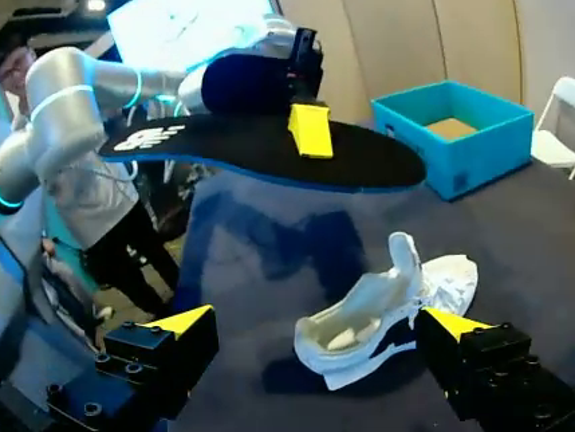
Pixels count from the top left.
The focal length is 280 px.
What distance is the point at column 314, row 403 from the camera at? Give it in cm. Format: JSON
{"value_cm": 33.5}
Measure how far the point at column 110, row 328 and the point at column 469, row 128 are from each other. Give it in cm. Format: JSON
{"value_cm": 244.1}
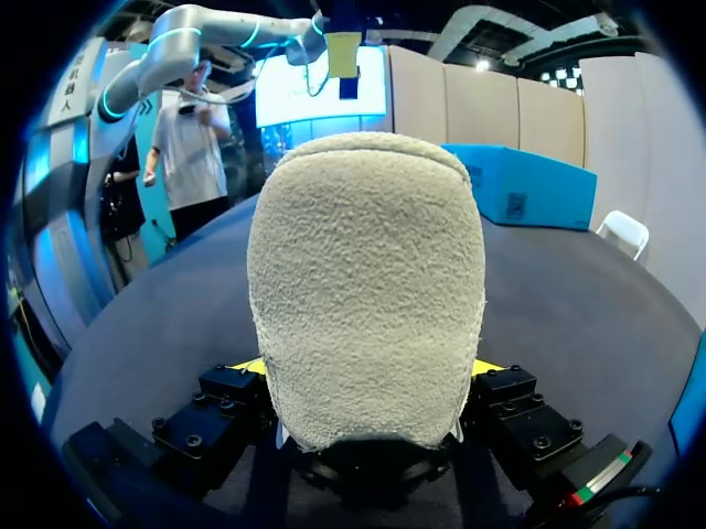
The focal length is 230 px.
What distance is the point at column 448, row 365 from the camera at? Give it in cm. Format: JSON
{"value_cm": 5.7}
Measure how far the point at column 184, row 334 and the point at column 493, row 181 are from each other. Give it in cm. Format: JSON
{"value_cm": 49.2}
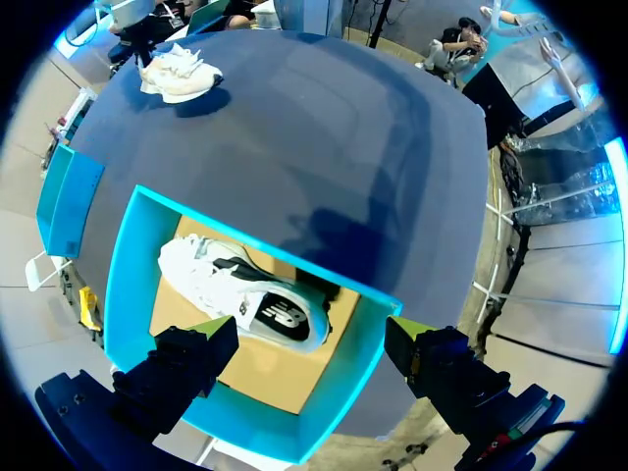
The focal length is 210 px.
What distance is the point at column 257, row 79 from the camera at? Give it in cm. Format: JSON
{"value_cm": 38.0}
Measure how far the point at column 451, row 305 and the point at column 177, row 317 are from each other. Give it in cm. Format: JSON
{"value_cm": 54.5}
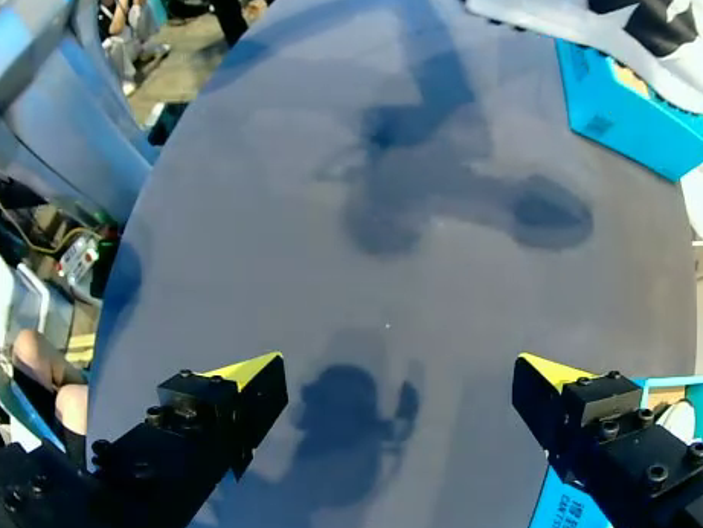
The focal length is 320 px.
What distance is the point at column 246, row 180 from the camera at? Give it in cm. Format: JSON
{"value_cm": 40.8}
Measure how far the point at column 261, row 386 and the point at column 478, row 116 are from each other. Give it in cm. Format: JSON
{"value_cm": 47.7}
